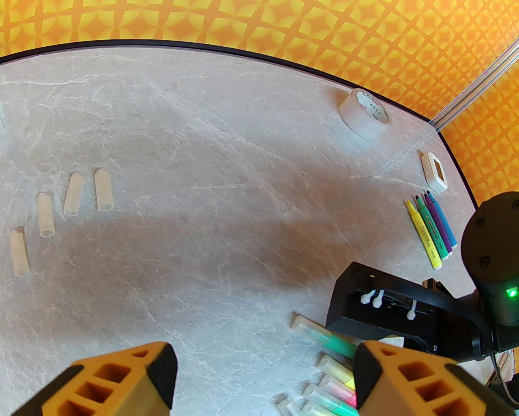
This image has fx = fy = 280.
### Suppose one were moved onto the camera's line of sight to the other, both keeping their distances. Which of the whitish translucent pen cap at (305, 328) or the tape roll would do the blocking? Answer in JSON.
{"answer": "the whitish translucent pen cap"}

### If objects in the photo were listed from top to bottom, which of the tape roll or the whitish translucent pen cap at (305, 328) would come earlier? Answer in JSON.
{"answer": "the tape roll"}

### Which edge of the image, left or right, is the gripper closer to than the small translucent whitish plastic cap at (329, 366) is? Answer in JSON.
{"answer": "left"}

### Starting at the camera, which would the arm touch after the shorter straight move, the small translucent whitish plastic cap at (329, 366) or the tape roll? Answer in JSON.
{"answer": "the small translucent whitish plastic cap"}

